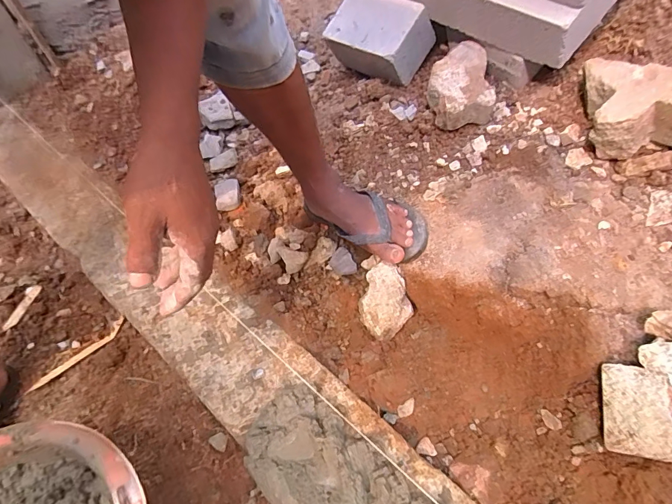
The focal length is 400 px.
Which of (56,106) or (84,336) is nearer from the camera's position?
(84,336)

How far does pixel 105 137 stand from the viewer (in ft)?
3.59

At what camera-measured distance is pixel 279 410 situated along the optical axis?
1.998ft

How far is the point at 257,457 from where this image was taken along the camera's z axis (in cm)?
56.9

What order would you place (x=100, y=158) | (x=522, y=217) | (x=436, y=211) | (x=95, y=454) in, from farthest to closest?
(x=100, y=158) → (x=436, y=211) → (x=522, y=217) → (x=95, y=454)

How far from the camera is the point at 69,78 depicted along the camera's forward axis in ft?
4.27

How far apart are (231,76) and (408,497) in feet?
1.86

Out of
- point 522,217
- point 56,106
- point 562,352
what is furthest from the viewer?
point 56,106

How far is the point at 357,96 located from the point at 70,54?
985 mm

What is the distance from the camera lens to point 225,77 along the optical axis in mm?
474

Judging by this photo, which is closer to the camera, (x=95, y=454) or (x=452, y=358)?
(x=95, y=454)

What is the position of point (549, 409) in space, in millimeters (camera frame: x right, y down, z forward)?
(311, 228, 558)

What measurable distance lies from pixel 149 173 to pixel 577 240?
0.58 metres

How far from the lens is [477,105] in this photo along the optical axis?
0.75 metres

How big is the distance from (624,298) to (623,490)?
246 millimetres

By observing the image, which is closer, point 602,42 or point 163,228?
point 163,228

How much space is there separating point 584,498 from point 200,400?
1.882 feet

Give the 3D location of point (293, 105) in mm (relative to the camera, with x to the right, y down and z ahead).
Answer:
(-55, -199, 547)

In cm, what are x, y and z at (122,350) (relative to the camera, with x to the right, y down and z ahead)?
(-37.6, 17.5, 73.7)

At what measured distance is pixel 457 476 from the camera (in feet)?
1.83

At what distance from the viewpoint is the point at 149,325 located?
753 mm

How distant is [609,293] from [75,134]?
1.32 meters

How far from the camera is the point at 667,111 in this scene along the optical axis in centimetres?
57.2
